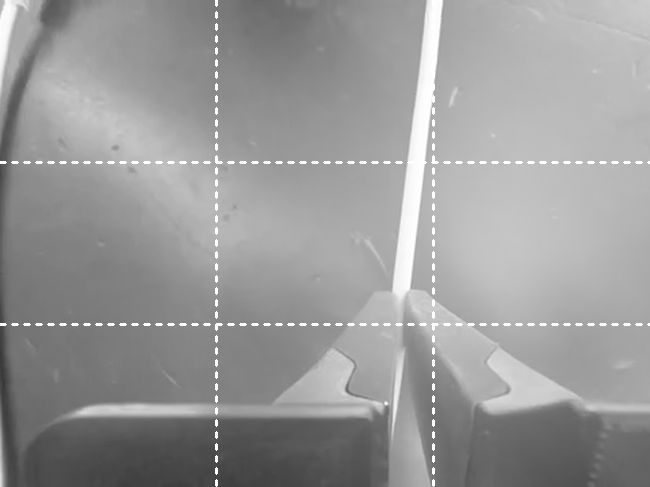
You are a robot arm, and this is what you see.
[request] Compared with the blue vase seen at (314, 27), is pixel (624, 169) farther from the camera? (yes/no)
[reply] no
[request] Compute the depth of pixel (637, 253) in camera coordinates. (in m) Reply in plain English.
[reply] Around 0.123 m.
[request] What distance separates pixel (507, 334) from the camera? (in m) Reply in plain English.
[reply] Roughly 0.130 m.
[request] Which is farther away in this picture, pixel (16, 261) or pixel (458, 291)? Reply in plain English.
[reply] I think pixel (16, 261).
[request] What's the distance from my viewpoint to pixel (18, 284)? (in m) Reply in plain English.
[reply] It's 0.165 m away.
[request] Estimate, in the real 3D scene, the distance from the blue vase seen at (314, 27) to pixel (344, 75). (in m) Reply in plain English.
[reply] I get 0.020 m.
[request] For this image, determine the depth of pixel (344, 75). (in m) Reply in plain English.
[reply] I'd say 0.144 m.
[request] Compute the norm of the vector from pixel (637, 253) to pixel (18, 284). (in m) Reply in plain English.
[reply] It's about 0.206 m.
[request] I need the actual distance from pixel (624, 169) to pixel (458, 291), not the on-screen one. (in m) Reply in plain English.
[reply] Around 0.063 m.
